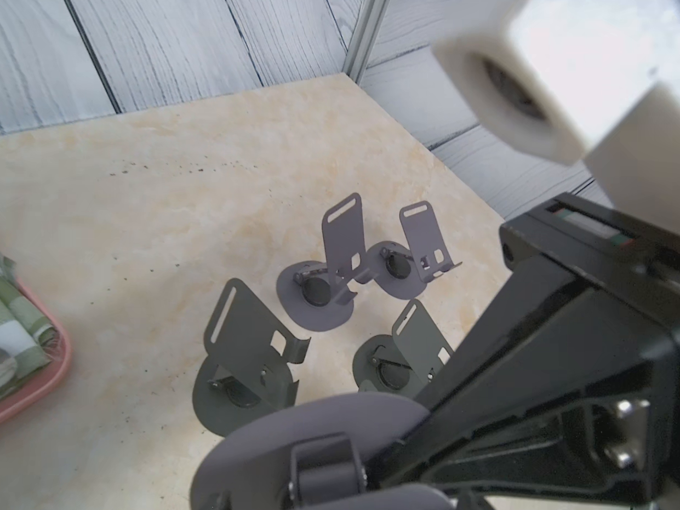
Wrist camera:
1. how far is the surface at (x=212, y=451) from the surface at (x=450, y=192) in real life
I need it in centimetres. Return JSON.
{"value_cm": 59.5}
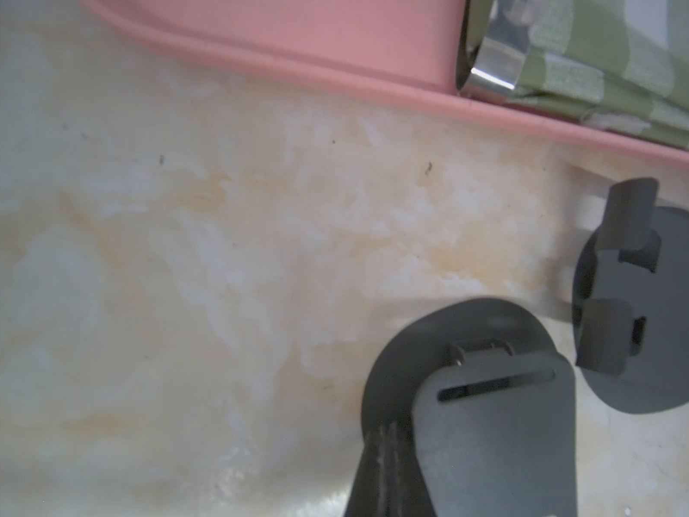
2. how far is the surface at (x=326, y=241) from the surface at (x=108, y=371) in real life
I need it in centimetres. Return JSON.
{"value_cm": 7.5}
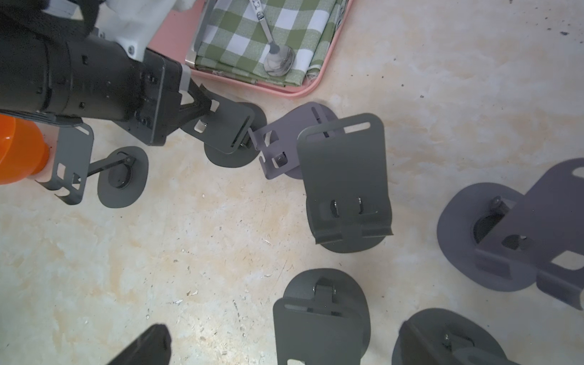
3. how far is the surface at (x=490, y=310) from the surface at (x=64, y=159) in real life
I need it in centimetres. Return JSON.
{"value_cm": 44.4}
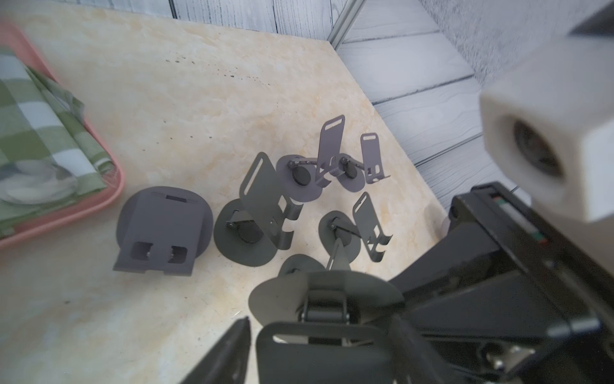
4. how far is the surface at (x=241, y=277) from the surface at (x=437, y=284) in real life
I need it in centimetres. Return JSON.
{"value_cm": 20.9}
